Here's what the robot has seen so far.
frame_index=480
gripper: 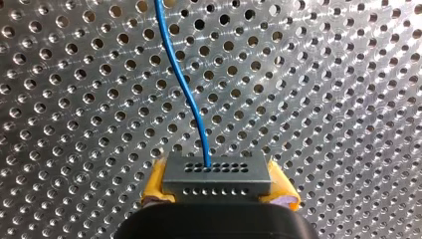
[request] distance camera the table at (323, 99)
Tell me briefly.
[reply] 26.9 centimetres or so.
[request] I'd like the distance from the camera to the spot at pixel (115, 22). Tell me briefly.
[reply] Its depth is about 22.8 centimetres.
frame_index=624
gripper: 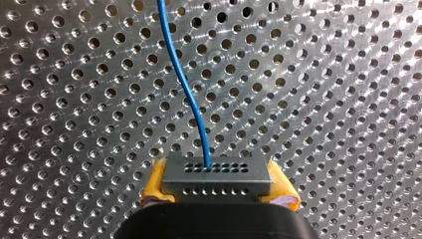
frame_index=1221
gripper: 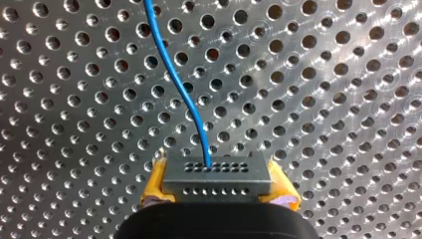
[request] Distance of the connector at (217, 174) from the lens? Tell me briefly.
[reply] I'd estimate 11.6 centimetres.
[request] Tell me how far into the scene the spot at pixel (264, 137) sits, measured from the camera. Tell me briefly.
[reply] Roughly 21.7 centimetres from the viewpoint.
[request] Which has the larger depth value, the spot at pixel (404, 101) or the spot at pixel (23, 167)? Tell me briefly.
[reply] The spot at pixel (23, 167) is farther.
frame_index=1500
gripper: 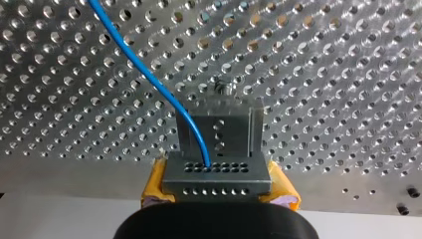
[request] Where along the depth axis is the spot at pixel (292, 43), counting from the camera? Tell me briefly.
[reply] 23.9 centimetres or so.
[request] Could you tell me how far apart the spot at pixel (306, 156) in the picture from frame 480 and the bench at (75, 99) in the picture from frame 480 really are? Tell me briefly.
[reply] About 21.3 centimetres apart.
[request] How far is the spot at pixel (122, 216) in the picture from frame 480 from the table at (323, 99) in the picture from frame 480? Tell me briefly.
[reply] It's about 21.9 centimetres.
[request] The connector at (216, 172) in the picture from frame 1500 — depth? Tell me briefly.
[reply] The depth is 11.9 centimetres.
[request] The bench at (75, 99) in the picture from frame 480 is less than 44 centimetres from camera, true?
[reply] yes
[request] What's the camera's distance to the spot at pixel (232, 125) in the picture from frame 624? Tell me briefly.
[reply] About 26.6 centimetres.
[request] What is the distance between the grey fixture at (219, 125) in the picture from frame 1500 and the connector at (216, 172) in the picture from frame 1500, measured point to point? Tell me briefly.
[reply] My estimate is 2.2 centimetres.
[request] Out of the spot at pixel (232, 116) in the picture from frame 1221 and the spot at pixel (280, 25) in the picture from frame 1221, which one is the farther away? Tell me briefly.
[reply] The spot at pixel (232, 116) in the picture from frame 1221 is deeper.
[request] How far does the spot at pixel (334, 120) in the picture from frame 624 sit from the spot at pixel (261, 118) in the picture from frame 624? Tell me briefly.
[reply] About 6.7 centimetres apart.
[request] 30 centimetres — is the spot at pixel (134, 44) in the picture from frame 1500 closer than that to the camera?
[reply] yes
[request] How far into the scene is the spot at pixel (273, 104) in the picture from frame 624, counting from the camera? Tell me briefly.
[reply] 26.2 centimetres from the camera.
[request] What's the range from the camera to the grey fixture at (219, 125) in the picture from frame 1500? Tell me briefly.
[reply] Depth: 13.0 centimetres.
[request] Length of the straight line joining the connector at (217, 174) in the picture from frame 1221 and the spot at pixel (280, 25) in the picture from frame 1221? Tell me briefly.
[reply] ~11.1 centimetres
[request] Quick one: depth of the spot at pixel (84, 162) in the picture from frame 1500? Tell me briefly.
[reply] Looks like 32.9 centimetres.
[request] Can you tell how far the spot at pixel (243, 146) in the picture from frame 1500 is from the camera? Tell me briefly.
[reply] Looks like 13.3 centimetres.
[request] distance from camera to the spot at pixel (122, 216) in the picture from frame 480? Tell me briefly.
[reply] Close to 29.2 centimetres.
